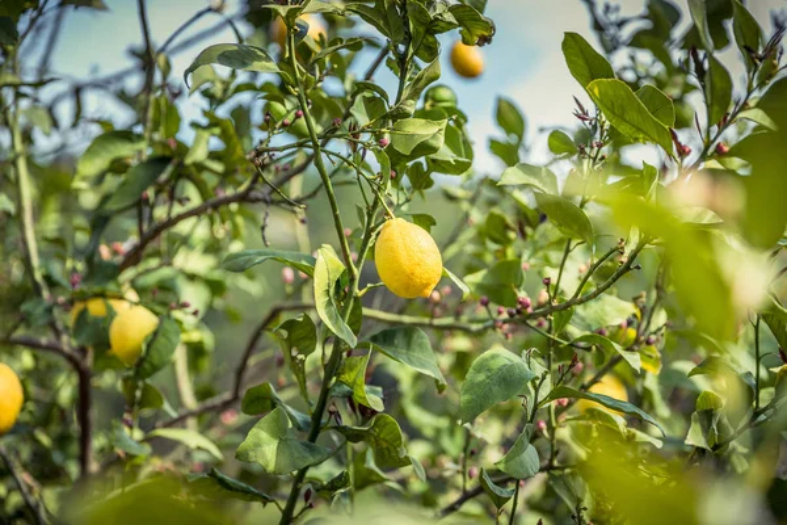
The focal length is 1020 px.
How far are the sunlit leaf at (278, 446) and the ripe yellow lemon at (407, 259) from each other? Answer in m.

Straight line: 0.209 m.

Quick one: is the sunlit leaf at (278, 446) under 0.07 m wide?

Yes

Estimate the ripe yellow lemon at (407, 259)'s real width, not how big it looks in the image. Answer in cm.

It's about 6.0 cm across.

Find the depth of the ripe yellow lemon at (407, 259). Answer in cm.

Somewhere near 95.7 cm.

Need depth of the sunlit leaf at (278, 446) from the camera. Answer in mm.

The depth is 912 mm.

